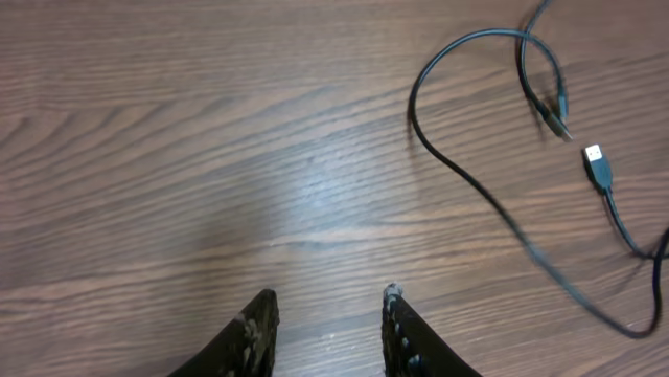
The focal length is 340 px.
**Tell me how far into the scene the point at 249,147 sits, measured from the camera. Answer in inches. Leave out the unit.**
10.7

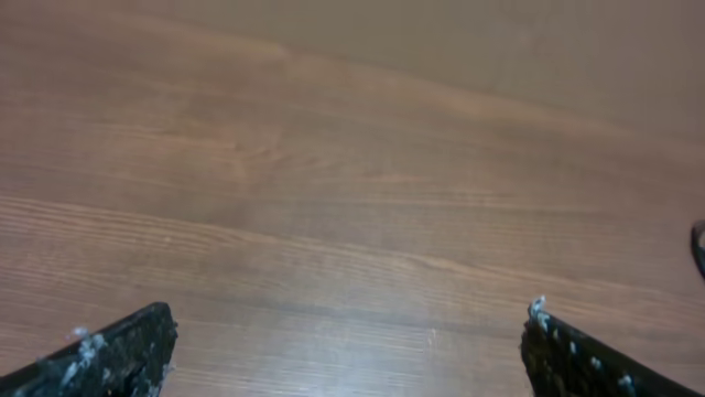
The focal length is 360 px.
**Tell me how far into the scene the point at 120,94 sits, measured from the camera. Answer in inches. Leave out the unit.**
17.5

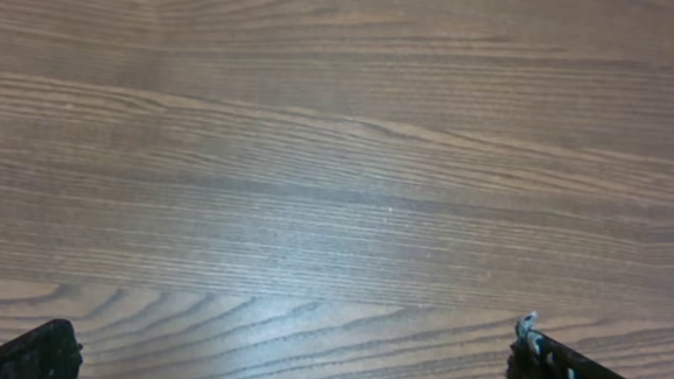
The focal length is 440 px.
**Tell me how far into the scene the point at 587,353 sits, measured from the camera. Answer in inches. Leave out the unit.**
14.8

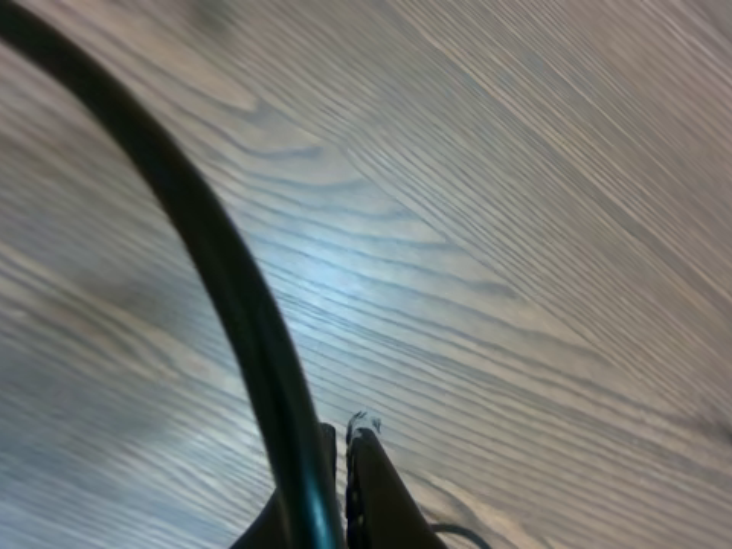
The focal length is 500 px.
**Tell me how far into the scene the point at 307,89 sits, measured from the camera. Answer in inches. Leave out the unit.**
10.0

